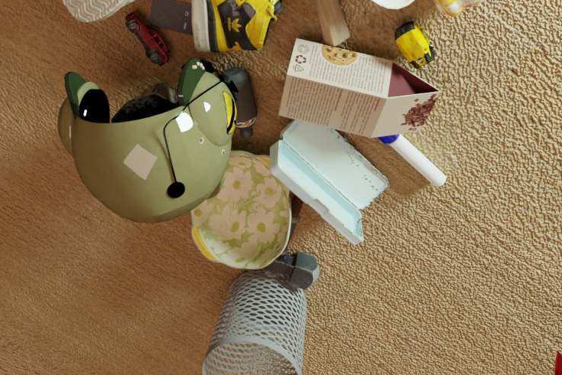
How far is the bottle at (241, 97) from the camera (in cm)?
106.6
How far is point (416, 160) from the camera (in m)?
1.05
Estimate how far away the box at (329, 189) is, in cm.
105.2
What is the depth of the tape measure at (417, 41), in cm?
96.0
